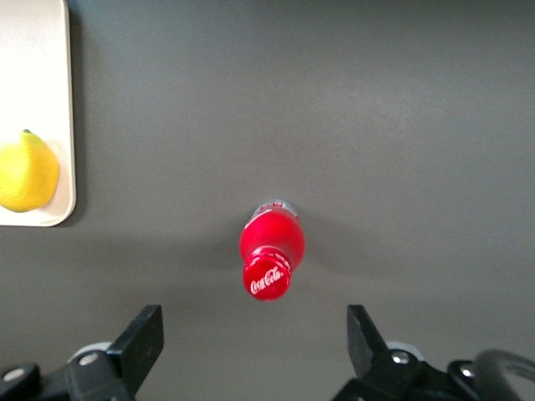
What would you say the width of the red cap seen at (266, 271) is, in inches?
1.1 in
